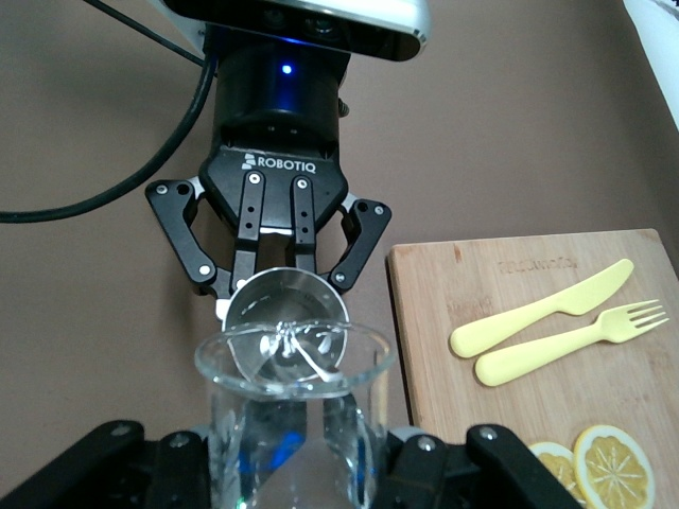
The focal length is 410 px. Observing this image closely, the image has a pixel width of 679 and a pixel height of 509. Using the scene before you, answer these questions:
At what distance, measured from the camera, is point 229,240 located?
325 mm

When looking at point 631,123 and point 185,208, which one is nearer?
point 185,208

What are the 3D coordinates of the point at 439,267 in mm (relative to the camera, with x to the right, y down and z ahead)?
(75, 9, 316)

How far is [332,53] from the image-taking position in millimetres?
206

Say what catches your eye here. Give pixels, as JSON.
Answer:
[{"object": "small clear faceted glass", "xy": [292, 414]}]

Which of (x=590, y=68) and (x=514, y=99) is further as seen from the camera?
(x=590, y=68)

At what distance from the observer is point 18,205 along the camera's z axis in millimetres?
316

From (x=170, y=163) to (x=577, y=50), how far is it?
447mm

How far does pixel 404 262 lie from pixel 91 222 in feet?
0.804

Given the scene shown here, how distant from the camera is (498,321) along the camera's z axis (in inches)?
11.78

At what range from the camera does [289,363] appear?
14.7 centimetres

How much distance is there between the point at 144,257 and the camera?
0.313m

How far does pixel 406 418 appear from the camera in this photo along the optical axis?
291mm

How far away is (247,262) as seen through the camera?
174 mm

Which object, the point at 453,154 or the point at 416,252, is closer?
the point at 416,252

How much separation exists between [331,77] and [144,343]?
0.219 metres

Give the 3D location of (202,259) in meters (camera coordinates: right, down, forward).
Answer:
(-0.058, 0.001, 0.169)

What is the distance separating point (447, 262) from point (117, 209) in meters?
0.264
